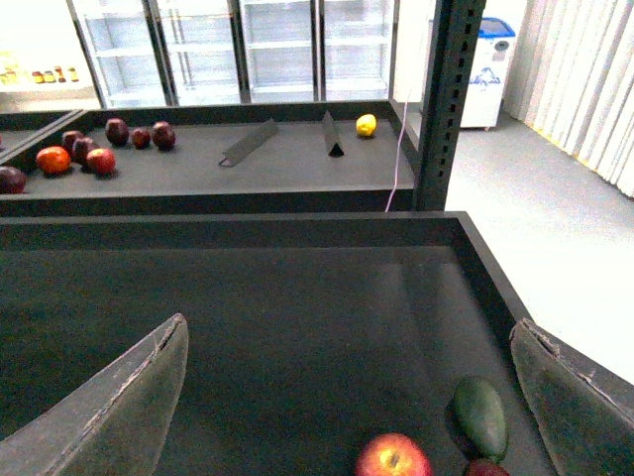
(1) What's the depth to the dark green fruit at [480, 416]?
(1) 775 mm
(2) 270 mm
(3) 458 mm
(4) 1313 mm
Solution: 3
(2) What's the depth to the spot at pixel [232, 456]?
(1) 465 mm
(2) 213 mm
Solution: 1
(3) What's the depth to the spot at pixel [443, 452]?
(1) 1001 mm
(2) 2197 mm
(3) 456 mm
(4) 4819 mm
Solution: 3
(4) What's the depth to the spot at pixel [358, 210]?
(1) 897 mm
(2) 4125 mm
(3) 1924 mm
Solution: 1
(5) What's the depth to the spot at pixel [256, 137]?
(1) 832 mm
(2) 1329 mm
Solution: 2
(6) What's the depth to the spot at pixel [381, 386]?
(1) 65 mm
(2) 542 mm
(3) 267 mm
(4) 132 mm
Solution: 2
(7) Depth of the spot at pixel [349, 299] from the viewer?
(1) 692 mm
(2) 1191 mm
Solution: 1
